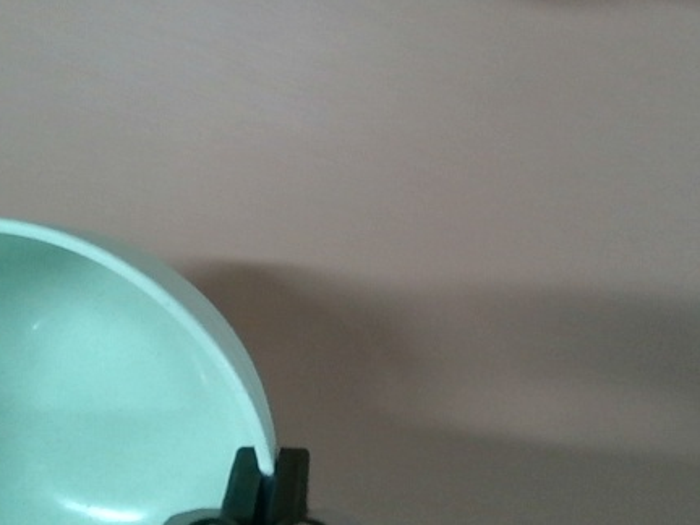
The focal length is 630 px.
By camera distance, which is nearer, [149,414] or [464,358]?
[149,414]

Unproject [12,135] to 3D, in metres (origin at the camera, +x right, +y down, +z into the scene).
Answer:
(-0.135, -0.051, 0.241)

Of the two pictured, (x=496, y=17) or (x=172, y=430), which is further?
(x=496, y=17)

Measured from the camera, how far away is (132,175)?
0.778ft

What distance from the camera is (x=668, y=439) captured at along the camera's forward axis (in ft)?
0.738

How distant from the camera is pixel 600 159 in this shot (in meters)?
0.215

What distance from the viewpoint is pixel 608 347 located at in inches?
8.79

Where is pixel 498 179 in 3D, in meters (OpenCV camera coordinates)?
(0.051, -0.029, 0.220)

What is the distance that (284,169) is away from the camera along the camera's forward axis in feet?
0.752

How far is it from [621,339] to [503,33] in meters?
0.113

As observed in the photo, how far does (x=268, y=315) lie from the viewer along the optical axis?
23.8cm

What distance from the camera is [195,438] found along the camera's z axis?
0.617 feet

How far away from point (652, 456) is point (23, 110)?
0.268 meters

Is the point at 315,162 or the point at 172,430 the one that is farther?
the point at 315,162

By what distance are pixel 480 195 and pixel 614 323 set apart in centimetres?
6.4

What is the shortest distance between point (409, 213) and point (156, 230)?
97 millimetres

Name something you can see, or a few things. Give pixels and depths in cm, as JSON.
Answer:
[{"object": "green bowl", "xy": [5, 404], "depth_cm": 18.5}]

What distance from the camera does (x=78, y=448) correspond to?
0.191 metres
